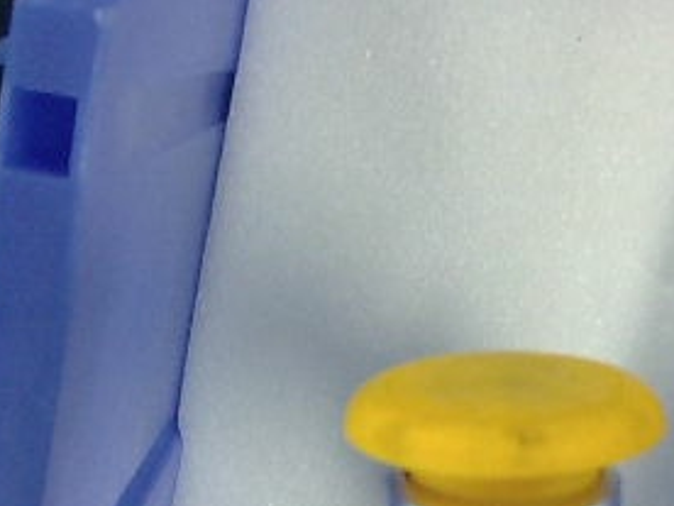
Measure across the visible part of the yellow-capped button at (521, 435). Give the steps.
Real size ≈ 4.4 cm
Endpoints: (347, 435), (663, 435)
Apparent size = 663 − 347 = 316 px
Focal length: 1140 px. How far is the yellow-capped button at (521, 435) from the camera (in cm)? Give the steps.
Depth = focal length × real size ÷ apparent size = 1140 × 4.4 ÷ 316 = 15.9 cm
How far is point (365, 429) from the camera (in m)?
0.16
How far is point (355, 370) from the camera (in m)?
0.26
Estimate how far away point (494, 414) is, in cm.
15.1
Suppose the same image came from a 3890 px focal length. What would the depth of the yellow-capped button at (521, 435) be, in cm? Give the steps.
Depth = focal length × real size ÷ apparent size = 3890 × 4.4 ÷ 316 = 54.2 cm
